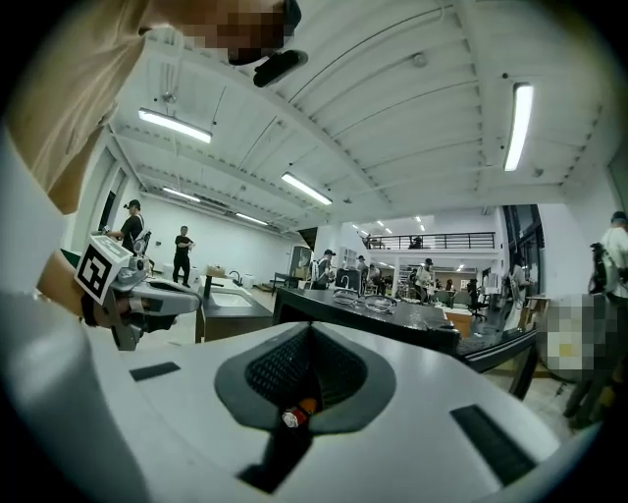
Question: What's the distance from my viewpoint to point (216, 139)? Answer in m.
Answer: 2.020 metres

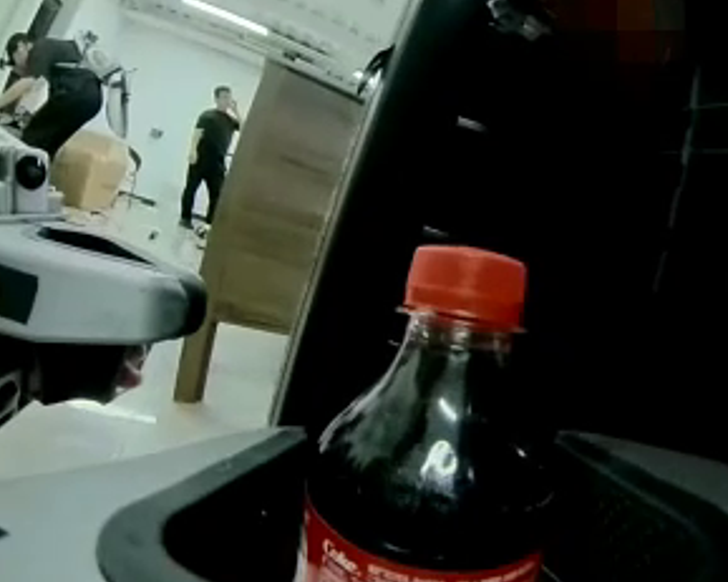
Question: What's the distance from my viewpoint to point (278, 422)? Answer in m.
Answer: 0.211 metres

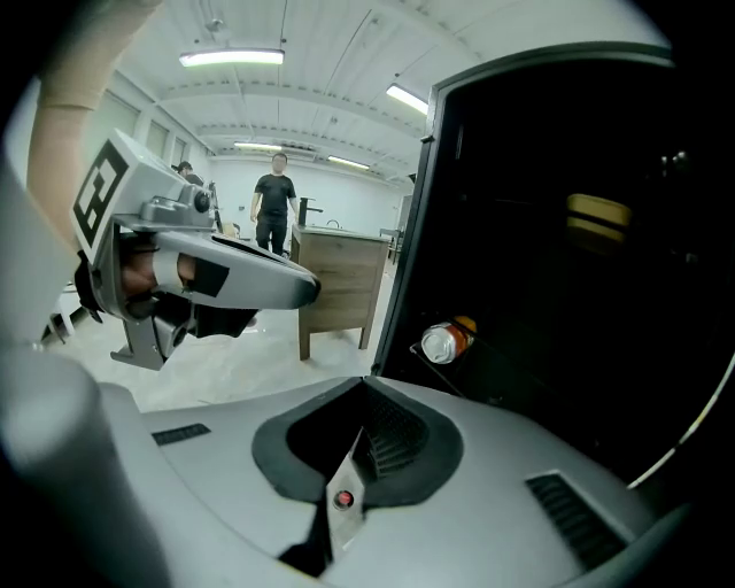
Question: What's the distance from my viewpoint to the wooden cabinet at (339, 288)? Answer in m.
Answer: 0.951 metres

